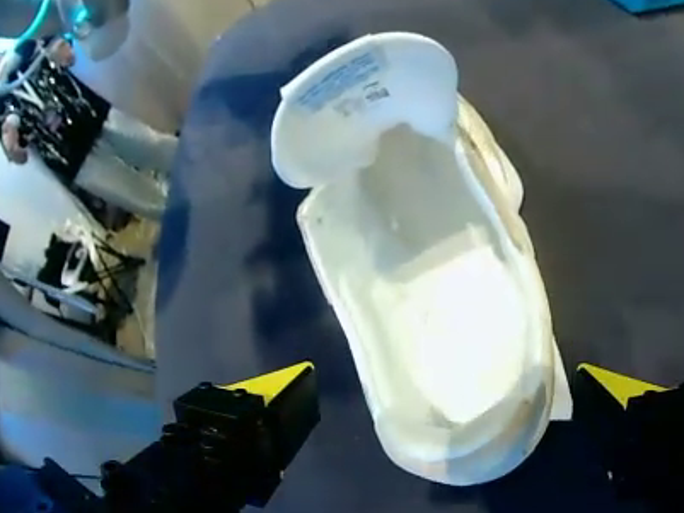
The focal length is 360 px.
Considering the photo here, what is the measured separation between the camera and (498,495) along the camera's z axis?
16.6 cm

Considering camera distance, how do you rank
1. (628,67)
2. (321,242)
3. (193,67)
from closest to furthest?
1. (321,242)
2. (628,67)
3. (193,67)

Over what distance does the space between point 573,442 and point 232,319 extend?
0.29 m

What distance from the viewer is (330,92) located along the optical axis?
0.371 feet

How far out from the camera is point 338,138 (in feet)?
0.43

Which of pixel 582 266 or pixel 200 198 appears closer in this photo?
pixel 582 266

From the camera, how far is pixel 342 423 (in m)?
0.23

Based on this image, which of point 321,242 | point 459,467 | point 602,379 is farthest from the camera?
point 321,242

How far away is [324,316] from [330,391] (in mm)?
57

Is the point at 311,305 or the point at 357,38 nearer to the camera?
the point at 311,305

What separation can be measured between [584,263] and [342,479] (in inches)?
8.72

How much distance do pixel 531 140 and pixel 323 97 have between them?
19.4 centimetres

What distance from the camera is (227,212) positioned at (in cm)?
38.8

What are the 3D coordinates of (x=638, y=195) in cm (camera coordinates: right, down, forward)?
(19.4, -4.1, 17.6)

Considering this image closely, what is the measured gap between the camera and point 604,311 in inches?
6.66

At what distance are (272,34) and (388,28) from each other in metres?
0.28

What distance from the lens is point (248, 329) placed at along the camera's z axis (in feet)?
1.01

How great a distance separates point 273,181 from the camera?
364 mm

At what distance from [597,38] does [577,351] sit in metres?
0.30

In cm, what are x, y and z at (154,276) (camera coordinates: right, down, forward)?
(-113.7, 12.8, 193.6)

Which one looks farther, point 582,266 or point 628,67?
point 628,67

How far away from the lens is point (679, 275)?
146mm

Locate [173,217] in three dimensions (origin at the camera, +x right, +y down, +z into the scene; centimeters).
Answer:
(-23.8, -4.9, 45.8)
